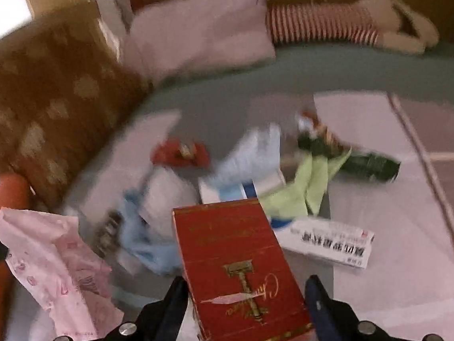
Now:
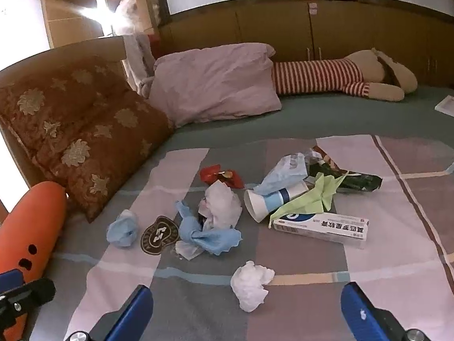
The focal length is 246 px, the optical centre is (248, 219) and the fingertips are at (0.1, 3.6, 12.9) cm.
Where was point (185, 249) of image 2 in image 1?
[128, 261]
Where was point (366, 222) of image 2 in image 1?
[370, 238]
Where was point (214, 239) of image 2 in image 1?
[153, 255]
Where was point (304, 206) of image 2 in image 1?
[278, 209]
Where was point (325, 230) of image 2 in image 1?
[306, 249]
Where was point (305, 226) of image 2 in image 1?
[277, 239]
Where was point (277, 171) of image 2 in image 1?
[239, 157]
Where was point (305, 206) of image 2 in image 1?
[279, 208]
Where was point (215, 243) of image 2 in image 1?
[154, 260]
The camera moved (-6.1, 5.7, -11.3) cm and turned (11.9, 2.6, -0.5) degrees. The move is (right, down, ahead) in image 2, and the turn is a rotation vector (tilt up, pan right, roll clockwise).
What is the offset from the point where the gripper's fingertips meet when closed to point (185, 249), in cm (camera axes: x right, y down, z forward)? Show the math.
Same point in image 1: (128, 261)
Lens distortion: too large to triangulate
Estimated depth ~ 35.4 cm
Right of the camera ~ -9.5 cm
Down from the camera ~ 4.5 cm
Offset = (right, down, depth) - fingertips = (-9.5, 4.5, 35.4) - (0.1, 3.6, 12.9) = (-9.6, 0.9, 22.5) cm
Would the fingertips close on that exact spot? no
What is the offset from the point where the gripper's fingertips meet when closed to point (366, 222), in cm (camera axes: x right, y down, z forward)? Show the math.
Same point in image 1: (370, 238)
Lens distortion: large, but it has little effect on this depth
With the camera's turn undone = (370, 238) rotated by (-11.9, -2.6, 0.5) degrees = (360, 291)
Shift in y = 291 - 222 = 69 px
Pixels from centre = 291 - 219 = 72 px
Depth = (focal length * move down - pixels from centre * move ahead) / shift = (246 * 5.7 - 72 * (-11.3)) / 69 = (1402.2 - (-813.6)) / 69 = 2215.8 / 69 = 32.1 cm
Right of the camera ~ 16.8 cm
Down from the camera ~ 0.5 cm
Offset = (right, down, depth) - fingertips = (16.8, 0.5, 32.1) - (0.1, 3.6, 12.9) = (16.7, -3.1, 19.2) cm
Would the fingertips close on that exact spot? no
